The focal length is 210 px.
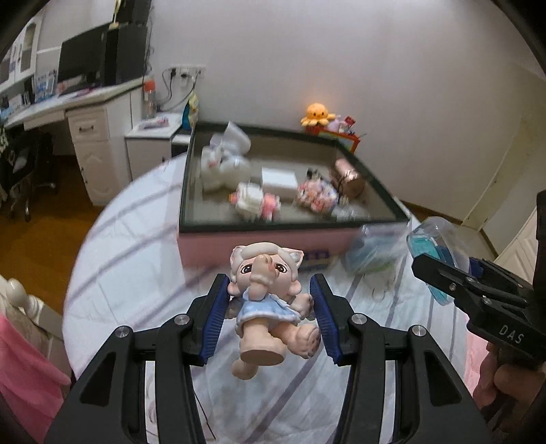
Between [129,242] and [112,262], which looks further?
[129,242]

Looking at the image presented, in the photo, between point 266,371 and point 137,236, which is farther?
point 137,236

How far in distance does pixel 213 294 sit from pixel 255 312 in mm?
22

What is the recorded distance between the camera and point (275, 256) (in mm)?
113

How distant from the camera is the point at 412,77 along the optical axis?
0.987 m

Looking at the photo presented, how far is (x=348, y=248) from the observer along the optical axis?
22.8 centimetres

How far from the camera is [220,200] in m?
0.264

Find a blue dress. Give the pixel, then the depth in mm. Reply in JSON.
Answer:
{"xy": [268, 301], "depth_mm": 95}

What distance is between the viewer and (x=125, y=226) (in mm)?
202

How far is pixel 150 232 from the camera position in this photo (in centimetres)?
20.6

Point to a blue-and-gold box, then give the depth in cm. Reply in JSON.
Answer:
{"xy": [316, 258], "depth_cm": 21.5}

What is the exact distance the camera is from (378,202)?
29.5cm

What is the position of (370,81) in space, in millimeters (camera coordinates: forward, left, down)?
(1075, -702, -984)

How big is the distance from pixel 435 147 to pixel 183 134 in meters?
2.080

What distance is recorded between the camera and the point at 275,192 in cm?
27.9

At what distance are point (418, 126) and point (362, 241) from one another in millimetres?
1783

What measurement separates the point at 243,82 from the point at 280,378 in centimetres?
141.6

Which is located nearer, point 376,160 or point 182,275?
point 182,275

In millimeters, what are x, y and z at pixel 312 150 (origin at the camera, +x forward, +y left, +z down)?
(389, -86, -145)
